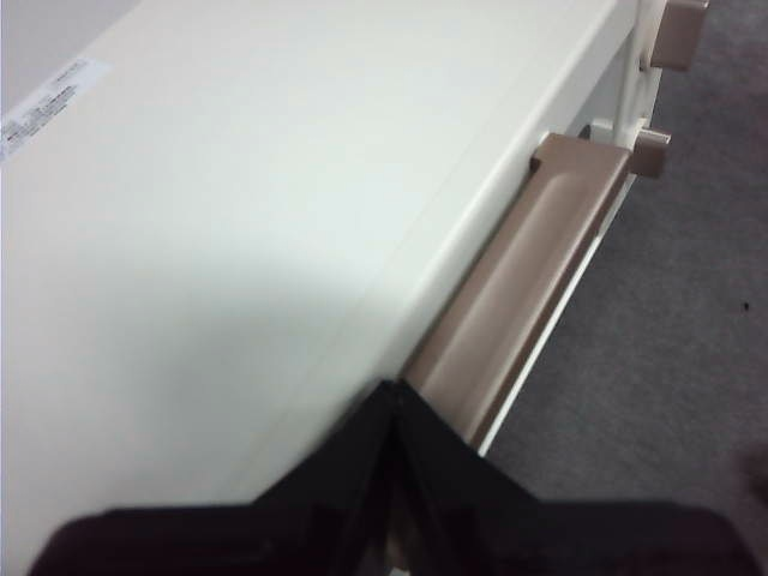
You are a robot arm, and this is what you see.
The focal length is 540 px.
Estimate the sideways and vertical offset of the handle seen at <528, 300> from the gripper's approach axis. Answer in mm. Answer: 33 millimeters right; 20 millimeters up.
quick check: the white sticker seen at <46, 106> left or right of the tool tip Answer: Left.
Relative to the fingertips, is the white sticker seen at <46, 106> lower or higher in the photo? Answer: Higher.
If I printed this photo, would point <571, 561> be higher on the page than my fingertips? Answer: No.
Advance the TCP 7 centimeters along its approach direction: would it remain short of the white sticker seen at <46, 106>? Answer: Yes.
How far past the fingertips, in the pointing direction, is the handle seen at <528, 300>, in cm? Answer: Approx. 2.3 centimeters.
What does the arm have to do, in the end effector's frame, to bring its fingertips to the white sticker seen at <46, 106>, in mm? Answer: 140 millimeters left; 63 millimeters up; 126 millimeters forward.
